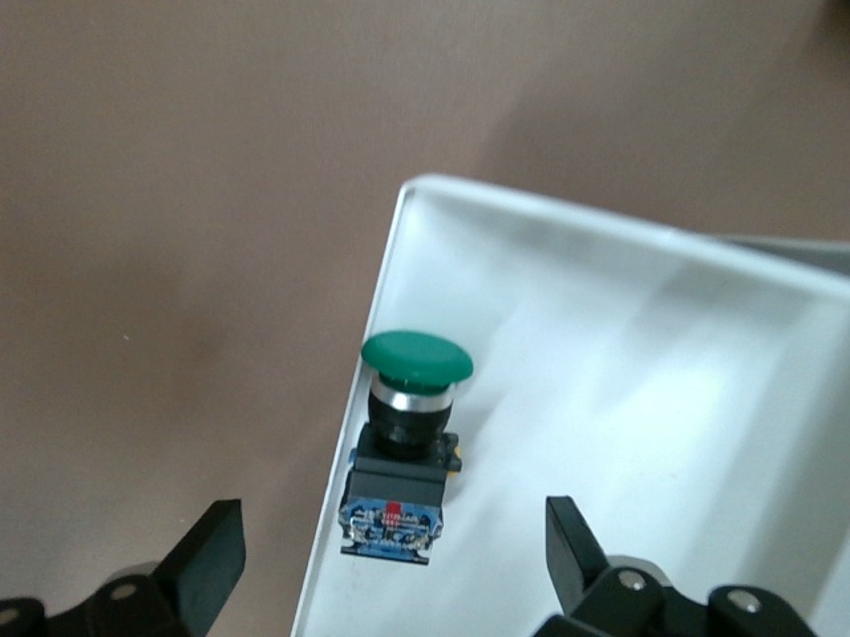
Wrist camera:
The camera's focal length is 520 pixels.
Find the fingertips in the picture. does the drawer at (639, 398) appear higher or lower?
The drawer at (639, 398) is higher in the picture.
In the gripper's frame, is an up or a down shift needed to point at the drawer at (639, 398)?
It's up in the gripper's frame.
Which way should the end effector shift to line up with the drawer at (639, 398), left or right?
I'm going with right.
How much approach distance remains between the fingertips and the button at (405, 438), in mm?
18 mm more.
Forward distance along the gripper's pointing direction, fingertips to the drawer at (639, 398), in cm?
4.8 cm in the pointing direction.
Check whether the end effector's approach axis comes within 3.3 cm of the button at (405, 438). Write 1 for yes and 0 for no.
1
